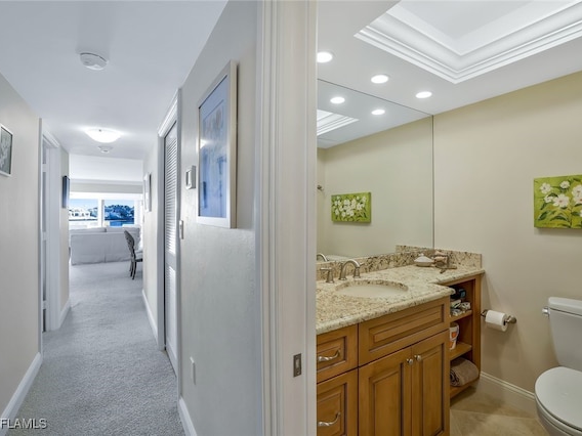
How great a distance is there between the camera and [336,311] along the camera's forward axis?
1.33 meters

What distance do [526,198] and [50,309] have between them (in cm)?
474

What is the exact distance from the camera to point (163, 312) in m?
3.06

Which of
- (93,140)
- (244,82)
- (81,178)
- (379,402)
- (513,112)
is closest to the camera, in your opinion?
(244,82)

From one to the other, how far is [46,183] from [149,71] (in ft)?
8.71

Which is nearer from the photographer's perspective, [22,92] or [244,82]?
[244,82]

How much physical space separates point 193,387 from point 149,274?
8.38ft

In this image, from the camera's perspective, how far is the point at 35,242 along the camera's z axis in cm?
268

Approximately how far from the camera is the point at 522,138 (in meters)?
2.04

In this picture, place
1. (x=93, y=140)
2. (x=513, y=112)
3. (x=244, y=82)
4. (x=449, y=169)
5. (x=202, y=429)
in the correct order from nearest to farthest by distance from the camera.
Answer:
(x=244, y=82)
(x=202, y=429)
(x=513, y=112)
(x=449, y=169)
(x=93, y=140)

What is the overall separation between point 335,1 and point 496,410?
2.68 m

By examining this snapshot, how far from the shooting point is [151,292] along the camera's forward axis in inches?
150

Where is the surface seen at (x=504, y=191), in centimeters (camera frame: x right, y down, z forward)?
(155, -19, 213)

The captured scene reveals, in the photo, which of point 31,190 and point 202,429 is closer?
point 202,429

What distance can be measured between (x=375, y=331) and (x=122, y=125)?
2.95m

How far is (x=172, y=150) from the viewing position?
2826 millimetres

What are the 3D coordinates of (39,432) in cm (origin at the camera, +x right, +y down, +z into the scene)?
(-157, 134, 197)

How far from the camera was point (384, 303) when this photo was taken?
1.42 metres

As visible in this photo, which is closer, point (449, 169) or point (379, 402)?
point (379, 402)

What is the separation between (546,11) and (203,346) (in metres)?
2.49

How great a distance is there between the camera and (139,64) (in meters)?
1.78

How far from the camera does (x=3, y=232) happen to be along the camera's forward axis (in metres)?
2.00

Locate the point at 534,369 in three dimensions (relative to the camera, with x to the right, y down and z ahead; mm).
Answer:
(1665, 1039, 1998)
